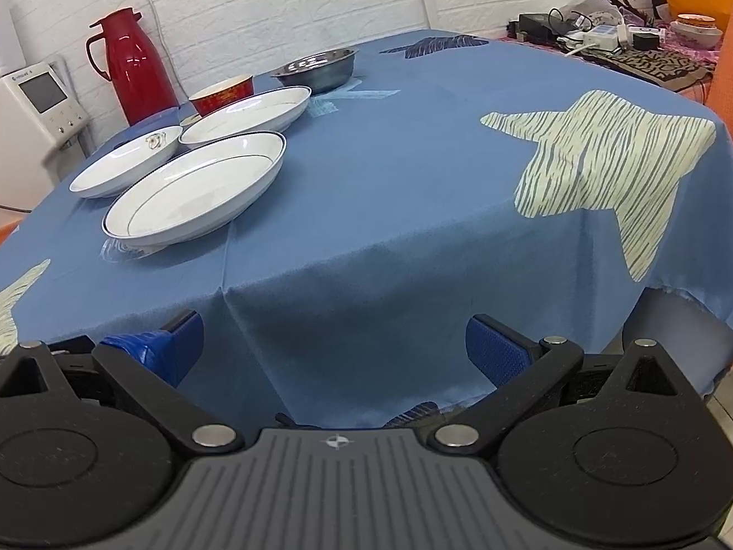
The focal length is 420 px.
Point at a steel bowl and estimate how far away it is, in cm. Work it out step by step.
Position in the image: (317, 69)
Endpoints: (282, 84), (353, 64)
Span in pixels = √((353 − 282)² + (84 − 64)²) = 74 px
Real span ≈ 11.0 cm
Depth = focal length × real span / span in pixels = 420 × 11.0 / 74 = 62.4 cm
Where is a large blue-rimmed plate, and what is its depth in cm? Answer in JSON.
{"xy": [198, 191], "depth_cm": 38.6}
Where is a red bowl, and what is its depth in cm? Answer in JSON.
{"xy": [221, 94], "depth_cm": 58.3}
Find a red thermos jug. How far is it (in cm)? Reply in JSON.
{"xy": [134, 66], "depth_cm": 84.9}
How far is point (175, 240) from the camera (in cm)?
28.8
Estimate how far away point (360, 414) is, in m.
0.29
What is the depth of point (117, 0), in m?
0.85
